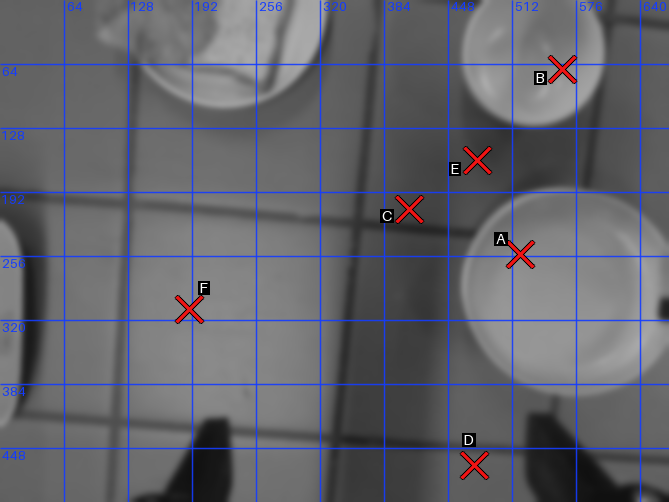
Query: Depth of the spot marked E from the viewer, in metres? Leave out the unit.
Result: 0.516
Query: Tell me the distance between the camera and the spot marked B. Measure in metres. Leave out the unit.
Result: 0.485
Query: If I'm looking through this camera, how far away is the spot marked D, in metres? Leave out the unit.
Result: 0.545
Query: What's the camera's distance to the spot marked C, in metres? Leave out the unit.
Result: 0.518
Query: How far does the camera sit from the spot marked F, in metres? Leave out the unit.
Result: 0.517
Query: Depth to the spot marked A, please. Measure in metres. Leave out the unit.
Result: 0.516
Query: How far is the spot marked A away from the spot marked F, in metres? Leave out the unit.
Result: 0.357
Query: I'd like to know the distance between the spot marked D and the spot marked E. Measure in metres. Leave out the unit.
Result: 0.339
